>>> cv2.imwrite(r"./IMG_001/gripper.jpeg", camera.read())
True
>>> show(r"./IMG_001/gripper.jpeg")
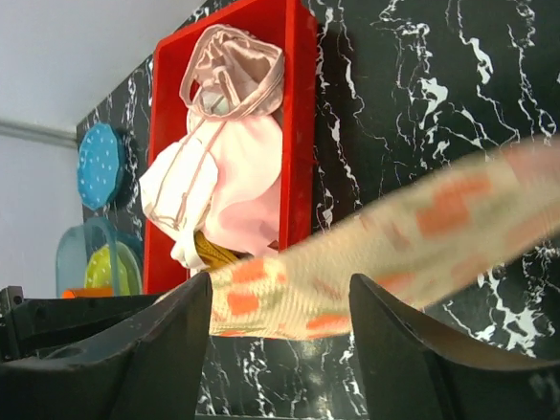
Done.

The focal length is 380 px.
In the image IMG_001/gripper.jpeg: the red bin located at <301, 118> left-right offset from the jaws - Right 3 centimetres.
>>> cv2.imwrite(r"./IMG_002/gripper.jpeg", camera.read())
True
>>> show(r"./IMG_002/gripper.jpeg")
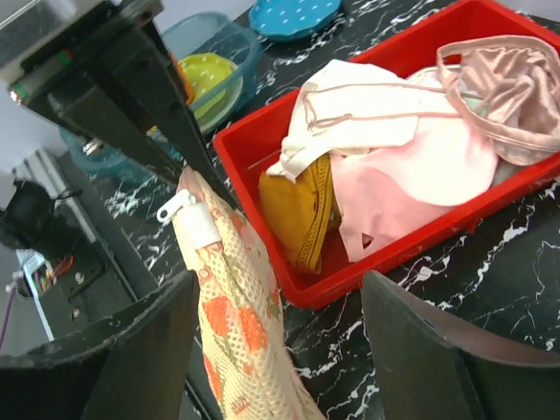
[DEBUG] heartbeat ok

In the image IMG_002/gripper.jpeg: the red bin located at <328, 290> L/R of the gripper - Right.
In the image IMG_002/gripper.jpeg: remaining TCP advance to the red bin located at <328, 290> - 11 centimetres.
